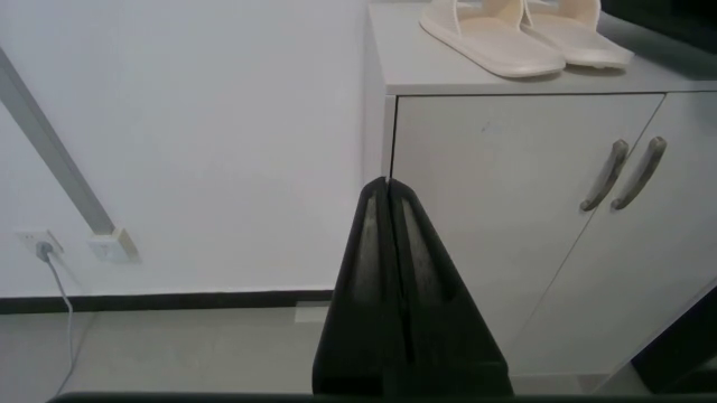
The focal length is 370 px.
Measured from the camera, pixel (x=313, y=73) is 49 cm away.
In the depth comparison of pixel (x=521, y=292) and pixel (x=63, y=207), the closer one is pixel (x=521, y=292).
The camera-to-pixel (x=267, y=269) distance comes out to 74 cm.
